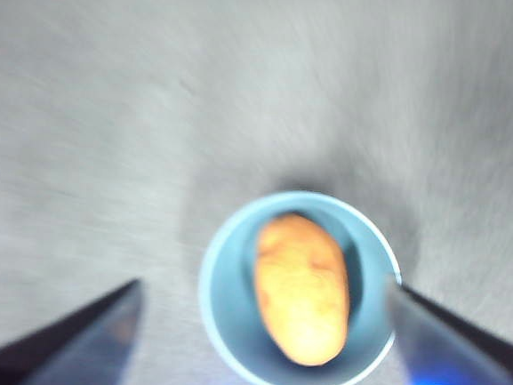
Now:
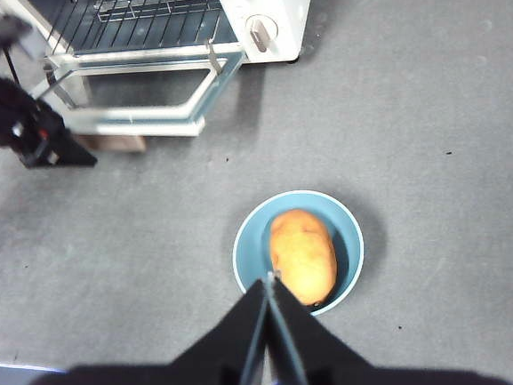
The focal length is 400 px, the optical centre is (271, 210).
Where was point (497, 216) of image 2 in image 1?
out of view
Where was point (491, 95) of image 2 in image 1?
out of view
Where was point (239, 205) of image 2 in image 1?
[208, 173]
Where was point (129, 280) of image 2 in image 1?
[47, 264]
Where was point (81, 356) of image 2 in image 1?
out of view
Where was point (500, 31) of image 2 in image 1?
out of view
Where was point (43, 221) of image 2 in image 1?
out of view
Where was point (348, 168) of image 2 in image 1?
[376, 136]
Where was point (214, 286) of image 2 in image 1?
[170, 290]
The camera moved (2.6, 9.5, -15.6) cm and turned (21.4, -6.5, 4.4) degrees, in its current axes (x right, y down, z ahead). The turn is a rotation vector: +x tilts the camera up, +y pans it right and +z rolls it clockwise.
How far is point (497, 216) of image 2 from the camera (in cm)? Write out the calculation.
Match in image 1: out of view, so can't triangulate
Estimated depth ≈ 38.1 cm
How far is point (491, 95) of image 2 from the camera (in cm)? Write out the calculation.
Match in image 1: out of view, so can't triangulate
Estimated depth ≈ 43.1 cm
